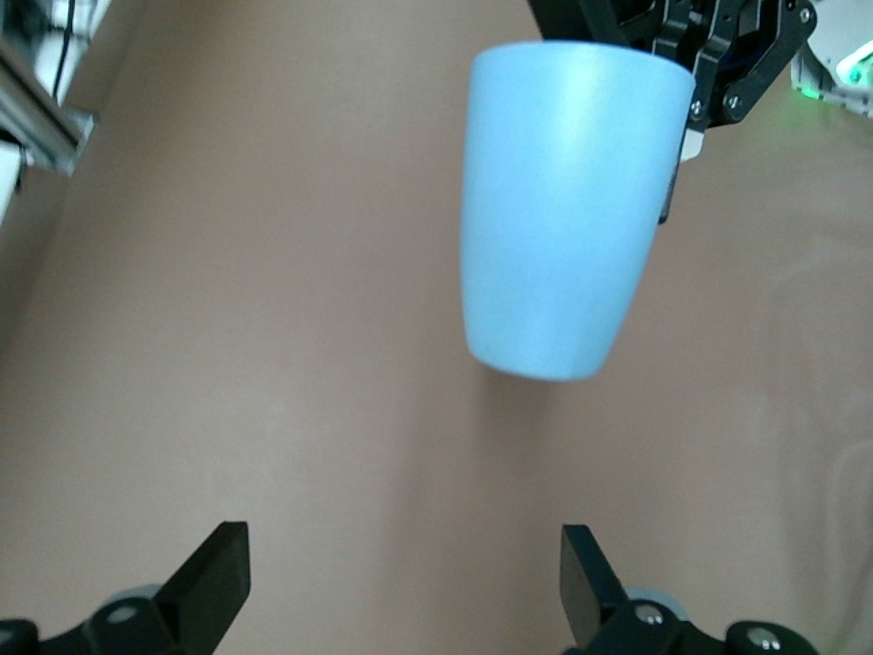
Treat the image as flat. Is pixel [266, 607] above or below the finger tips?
below
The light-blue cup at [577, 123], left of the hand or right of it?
right
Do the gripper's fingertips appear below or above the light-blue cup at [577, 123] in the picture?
below
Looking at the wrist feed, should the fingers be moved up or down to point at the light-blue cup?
up
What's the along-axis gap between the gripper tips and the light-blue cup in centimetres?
0.9
